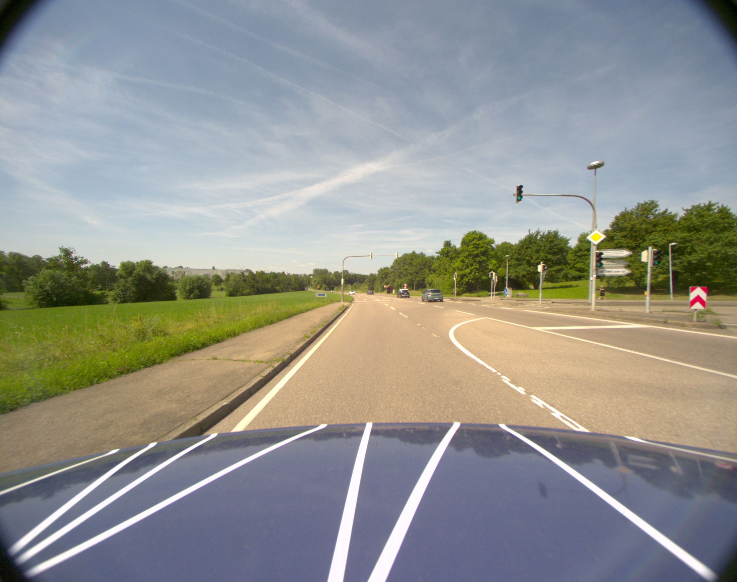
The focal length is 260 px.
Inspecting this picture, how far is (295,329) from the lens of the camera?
1022 cm

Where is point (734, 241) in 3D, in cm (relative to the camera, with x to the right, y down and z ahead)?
(3910, -558, 2773)

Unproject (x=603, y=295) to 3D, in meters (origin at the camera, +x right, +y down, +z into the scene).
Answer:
(29.69, 0.18, 32.88)

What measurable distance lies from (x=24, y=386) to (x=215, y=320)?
691 cm

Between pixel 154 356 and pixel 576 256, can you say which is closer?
pixel 154 356

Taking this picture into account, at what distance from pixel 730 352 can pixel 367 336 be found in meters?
8.94

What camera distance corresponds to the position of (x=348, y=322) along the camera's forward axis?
13725mm

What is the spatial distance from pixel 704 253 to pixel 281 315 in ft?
148

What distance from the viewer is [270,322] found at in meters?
11.3

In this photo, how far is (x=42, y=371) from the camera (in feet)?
16.2

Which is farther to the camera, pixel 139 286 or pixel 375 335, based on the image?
pixel 139 286

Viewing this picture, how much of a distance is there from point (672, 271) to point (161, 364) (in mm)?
57554

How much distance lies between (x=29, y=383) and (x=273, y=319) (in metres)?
7.93

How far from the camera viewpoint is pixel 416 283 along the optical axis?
7055 centimetres

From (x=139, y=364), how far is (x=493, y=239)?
64330 millimetres

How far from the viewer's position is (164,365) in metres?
5.46

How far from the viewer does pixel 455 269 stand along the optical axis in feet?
176

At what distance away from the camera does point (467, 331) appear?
9.76 m

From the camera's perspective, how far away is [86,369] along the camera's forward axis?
175 inches

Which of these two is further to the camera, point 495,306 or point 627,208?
point 627,208

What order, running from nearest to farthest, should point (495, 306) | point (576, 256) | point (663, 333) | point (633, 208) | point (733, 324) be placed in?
point (663, 333) → point (733, 324) → point (495, 306) → point (633, 208) → point (576, 256)

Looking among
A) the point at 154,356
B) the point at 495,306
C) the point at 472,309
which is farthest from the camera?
the point at 495,306

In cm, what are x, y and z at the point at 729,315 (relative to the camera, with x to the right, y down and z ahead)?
(1953, 118, 1405)
